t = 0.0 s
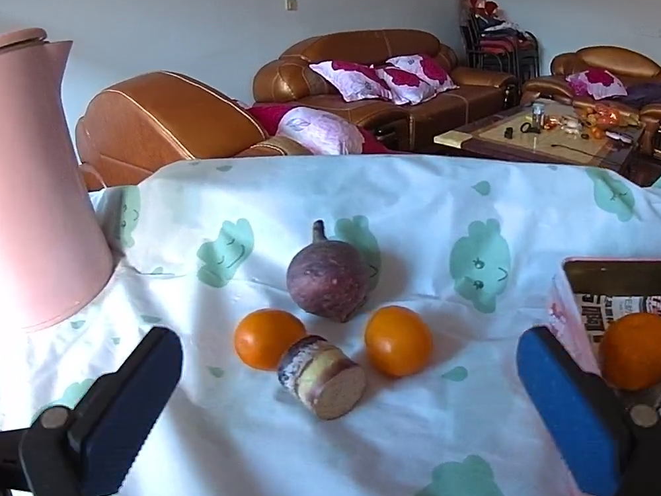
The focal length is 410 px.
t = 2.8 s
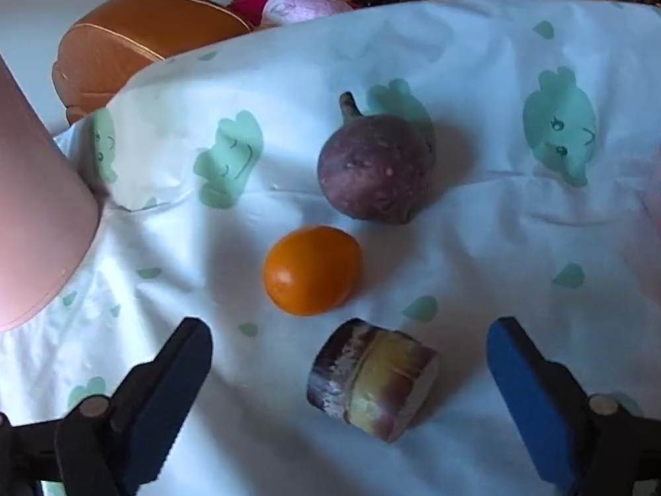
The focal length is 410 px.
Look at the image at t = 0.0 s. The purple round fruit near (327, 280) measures 5.1 centimeters across.
